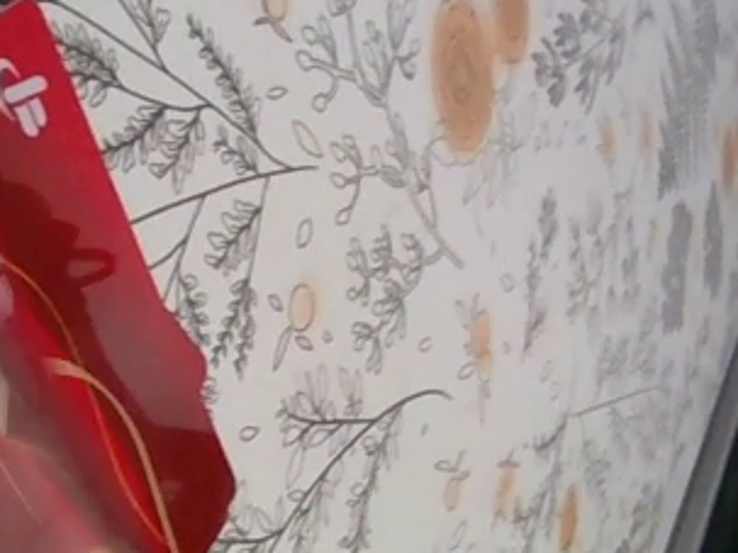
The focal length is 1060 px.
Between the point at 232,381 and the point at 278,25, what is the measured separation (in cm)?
6.4

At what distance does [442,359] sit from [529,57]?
102mm

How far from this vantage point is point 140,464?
0.149m

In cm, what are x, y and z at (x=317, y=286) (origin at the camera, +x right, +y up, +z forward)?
(-1.0, -0.2, 20.3)

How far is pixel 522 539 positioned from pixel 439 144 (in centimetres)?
12.6

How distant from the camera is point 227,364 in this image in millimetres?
175

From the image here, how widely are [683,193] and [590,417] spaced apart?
17.3 cm

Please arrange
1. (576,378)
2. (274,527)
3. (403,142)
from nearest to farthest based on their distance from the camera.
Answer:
1. (274,527)
2. (403,142)
3. (576,378)

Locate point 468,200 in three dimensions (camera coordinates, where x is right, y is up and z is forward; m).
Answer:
(0.023, 0.018, 0.273)

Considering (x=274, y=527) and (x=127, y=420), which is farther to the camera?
(x=274, y=527)

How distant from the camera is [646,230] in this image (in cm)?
44.8

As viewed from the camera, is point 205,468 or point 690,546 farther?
point 690,546

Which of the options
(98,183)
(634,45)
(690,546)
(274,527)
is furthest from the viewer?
(690,546)

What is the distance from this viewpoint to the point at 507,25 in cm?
29.6

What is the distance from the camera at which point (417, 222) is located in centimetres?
24.5

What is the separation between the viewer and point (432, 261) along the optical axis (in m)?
0.253

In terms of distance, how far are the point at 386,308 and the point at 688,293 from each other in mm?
329

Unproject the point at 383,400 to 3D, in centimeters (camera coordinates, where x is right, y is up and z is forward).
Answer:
(0.2, -2.7, 23.0)

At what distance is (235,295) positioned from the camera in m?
0.177

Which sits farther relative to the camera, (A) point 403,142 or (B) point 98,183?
(A) point 403,142

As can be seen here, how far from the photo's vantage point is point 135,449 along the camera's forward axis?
0.485 ft

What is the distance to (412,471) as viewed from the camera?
0.802 ft

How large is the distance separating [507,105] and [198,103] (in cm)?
14.5
